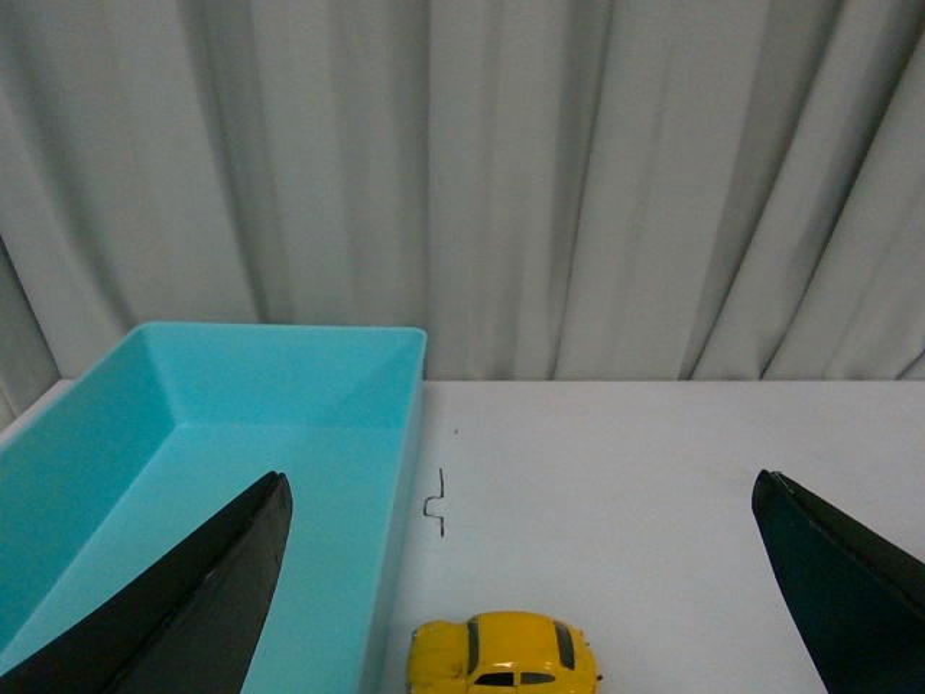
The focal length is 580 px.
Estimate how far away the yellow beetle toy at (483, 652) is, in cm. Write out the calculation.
True span ≈ 10.1 cm
Endpoints: (409, 652), (591, 652)
Span in pixels = 591 − 409 = 182 px
Depth = focal length × true span ÷ span in pixels = 580 × 10.1 ÷ 182 = 32.2 cm
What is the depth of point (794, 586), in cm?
9.0
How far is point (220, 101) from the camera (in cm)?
43.3
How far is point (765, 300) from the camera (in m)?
0.531
